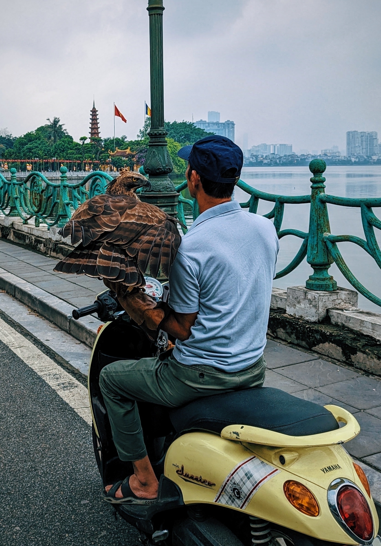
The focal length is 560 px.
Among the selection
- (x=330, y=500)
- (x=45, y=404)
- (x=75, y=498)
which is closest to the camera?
(x=330, y=500)

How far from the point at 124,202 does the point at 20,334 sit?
4217 mm

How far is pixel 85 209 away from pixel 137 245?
0.77 ft

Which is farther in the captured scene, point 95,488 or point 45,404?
point 45,404

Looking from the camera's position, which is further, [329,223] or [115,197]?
[329,223]

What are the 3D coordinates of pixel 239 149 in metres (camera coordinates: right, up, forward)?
(0.18, 0.45, 2.04)

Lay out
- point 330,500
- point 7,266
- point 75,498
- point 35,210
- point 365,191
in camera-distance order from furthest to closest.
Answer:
point 35,210 → point 7,266 → point 365,191 → point 75,498 → point 330,500

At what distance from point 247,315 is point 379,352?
7.88 feet

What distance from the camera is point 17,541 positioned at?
8.38ft

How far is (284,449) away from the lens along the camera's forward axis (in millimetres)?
1703

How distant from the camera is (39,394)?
4.20m

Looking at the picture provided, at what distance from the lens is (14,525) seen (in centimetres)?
267

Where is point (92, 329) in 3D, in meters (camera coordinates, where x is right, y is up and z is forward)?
(-0.91, -0.52, 5.21)

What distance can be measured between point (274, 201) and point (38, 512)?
11.4ft

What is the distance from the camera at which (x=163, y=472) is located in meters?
2.27

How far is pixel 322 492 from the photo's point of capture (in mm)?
1615

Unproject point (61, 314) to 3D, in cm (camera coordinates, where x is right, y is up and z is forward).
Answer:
(-136, -44, 595)

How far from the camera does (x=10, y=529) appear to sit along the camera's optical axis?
2637mm

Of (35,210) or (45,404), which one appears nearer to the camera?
(45,404)

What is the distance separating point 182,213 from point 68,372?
3.14 meters

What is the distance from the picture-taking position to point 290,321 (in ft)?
15.7

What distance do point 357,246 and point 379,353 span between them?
46.1 inches

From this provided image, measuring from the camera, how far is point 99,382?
226cm
